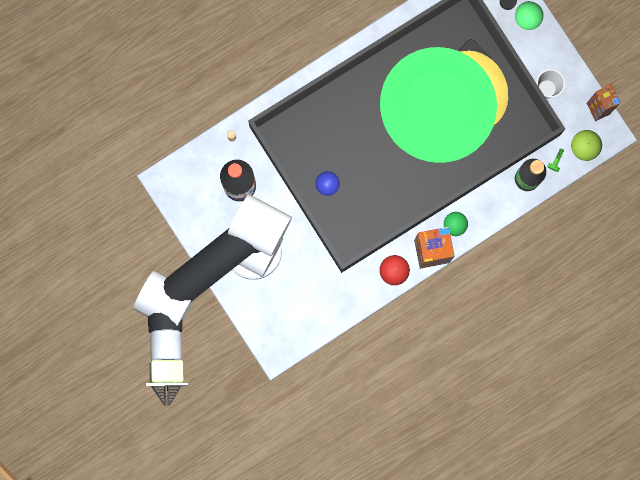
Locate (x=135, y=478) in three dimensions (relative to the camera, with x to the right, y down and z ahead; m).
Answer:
(-0.473, 0.612, 5.628)

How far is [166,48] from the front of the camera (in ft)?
18.77

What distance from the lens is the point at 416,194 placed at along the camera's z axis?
5.08 metres

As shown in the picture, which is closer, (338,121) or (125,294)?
(338,121)

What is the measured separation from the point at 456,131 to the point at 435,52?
0.19m

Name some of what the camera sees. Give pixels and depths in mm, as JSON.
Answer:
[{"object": "cup", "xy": [551, 83], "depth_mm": 5101}]

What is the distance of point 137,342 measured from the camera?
565.8 cm

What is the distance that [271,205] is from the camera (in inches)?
200.03

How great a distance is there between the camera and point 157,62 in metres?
5.72

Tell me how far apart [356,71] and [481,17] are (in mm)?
316

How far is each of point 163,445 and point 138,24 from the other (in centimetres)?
109.7

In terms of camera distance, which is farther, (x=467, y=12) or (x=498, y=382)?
(x=498, y=382)

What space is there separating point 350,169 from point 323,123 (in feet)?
0.41

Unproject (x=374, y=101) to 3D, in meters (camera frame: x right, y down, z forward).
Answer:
(0.127, -0.322, 5.098)

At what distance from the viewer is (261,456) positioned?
5633mm

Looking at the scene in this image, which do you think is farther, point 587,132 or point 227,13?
point 227,13

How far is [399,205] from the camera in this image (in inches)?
199.92

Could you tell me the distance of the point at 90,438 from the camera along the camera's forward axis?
221.92 inches
